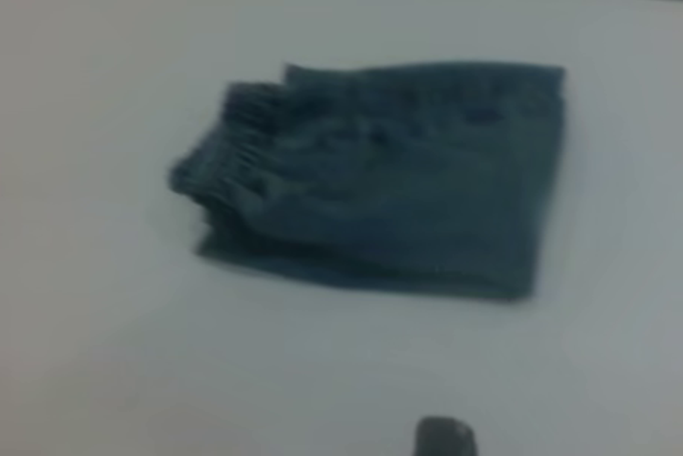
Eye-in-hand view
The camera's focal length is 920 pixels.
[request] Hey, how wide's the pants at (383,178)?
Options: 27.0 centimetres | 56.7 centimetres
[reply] 27.0 centimetres
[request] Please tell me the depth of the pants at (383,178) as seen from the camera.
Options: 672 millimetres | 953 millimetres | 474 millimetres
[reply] 672 millimetres
